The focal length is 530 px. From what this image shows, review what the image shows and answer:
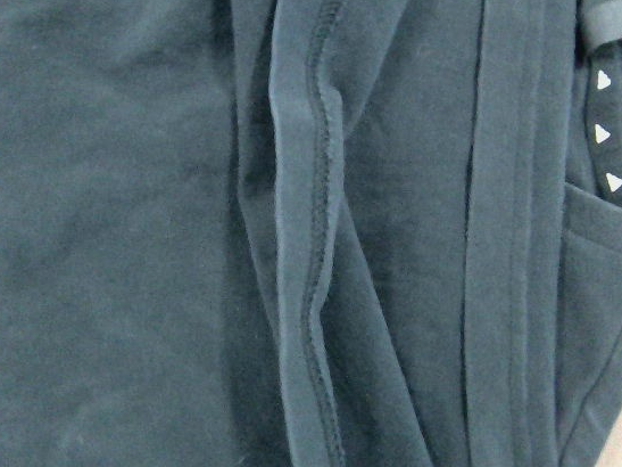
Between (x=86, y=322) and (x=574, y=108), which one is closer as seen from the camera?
(x=86, y=322)

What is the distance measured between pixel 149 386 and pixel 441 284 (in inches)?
4.12

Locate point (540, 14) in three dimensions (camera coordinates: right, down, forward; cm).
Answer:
(8.5, -8.1, 19.4)

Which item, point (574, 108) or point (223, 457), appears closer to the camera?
point (223, 457)

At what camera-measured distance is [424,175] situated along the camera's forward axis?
0.189m

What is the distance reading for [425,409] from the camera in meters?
0.180

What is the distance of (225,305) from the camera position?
178 millimetres

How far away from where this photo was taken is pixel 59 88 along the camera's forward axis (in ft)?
0.598

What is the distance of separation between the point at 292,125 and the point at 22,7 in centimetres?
10.6

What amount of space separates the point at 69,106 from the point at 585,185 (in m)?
0.189

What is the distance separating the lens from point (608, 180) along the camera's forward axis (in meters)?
0.197

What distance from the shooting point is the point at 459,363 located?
18.3cm

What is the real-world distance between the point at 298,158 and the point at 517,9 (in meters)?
0.102

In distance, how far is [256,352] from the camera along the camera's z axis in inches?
6.98

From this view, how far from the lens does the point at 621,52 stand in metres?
0.199

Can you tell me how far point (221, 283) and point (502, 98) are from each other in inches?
4.78

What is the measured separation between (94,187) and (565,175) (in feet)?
0.557

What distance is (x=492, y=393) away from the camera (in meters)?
0.182

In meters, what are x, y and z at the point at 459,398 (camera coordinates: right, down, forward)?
(0.051, 0.057, 0.182)

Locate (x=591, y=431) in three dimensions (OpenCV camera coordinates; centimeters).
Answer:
(9.9, 7.0, 18.5)
